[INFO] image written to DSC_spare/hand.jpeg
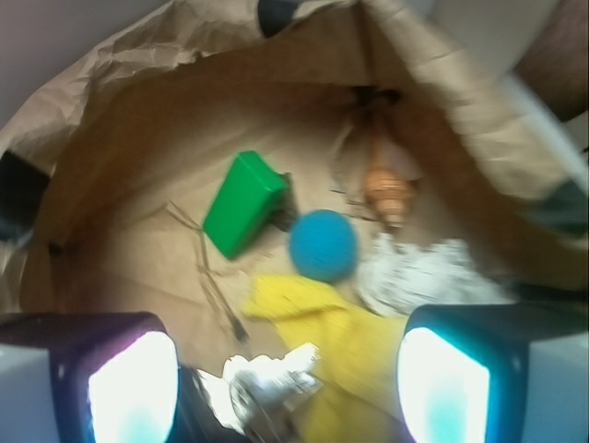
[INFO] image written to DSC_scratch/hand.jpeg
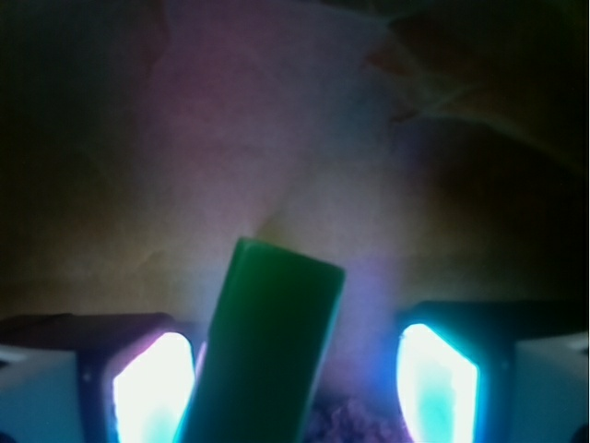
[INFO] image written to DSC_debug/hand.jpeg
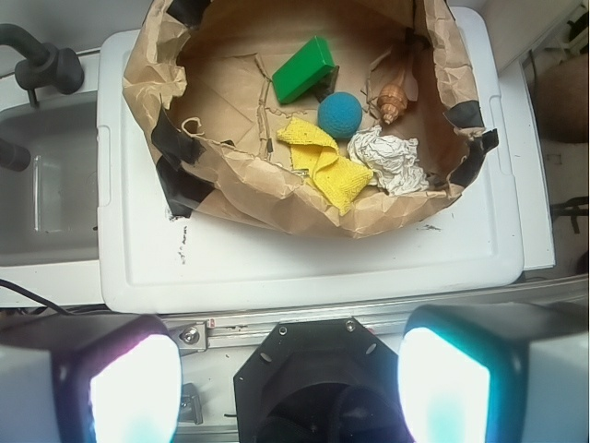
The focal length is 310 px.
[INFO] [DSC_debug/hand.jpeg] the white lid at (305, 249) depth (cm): 29
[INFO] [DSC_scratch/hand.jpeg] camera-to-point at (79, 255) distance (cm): 6
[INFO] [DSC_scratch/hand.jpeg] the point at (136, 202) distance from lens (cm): 6
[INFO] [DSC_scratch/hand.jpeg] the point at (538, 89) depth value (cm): 7
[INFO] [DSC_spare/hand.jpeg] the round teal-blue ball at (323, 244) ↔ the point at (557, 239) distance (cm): 10
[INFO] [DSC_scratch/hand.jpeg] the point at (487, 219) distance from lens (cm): 7
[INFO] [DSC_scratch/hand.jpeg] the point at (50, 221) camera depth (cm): 6
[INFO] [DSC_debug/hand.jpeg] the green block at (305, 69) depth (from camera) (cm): 27
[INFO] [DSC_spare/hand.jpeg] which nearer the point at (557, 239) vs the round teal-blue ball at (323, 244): point at (557, 239)
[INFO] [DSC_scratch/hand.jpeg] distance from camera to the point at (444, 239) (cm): 7
